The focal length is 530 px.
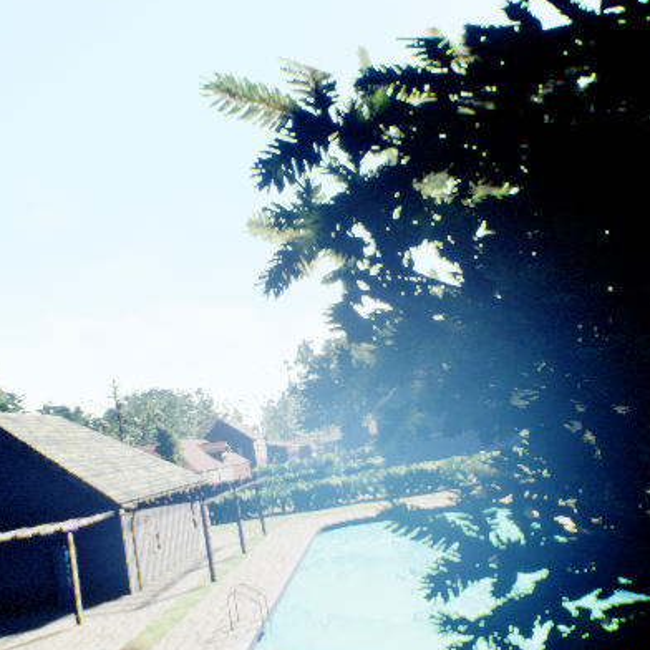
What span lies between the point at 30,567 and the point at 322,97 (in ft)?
71.5

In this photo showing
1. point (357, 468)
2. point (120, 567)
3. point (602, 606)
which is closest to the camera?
point (602, 606)

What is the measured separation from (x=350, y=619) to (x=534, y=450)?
19025 mm

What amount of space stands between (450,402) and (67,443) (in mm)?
20805

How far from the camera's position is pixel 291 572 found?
18282 mm

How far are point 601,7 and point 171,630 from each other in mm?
15196

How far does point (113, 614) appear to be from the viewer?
15725mm

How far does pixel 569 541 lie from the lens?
290 centimetres

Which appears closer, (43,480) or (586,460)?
(586,460)

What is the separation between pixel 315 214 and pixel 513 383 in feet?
5.17

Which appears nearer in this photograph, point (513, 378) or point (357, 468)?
point (513, 378)

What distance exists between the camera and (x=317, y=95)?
352cm

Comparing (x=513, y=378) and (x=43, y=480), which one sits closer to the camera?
(x=513, y=378)

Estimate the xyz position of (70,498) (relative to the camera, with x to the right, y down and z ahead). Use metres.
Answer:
(-9.87, 6.70, 19.05)

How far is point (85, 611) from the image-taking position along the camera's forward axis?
16.7 metres

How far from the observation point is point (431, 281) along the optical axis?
3.95 m

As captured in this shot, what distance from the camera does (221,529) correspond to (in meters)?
32.1

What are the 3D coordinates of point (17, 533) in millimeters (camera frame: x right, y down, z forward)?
(-9892, 6665, 15496)

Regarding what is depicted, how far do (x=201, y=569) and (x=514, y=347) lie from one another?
69.5 ft

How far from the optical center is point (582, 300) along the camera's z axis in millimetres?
3271

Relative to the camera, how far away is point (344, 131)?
3507mm

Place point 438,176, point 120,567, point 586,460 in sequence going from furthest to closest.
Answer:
1. point 120,567
2. point 438,176
3. point 586,460

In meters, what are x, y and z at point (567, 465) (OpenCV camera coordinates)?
(1.70, 1.01, 3.80)
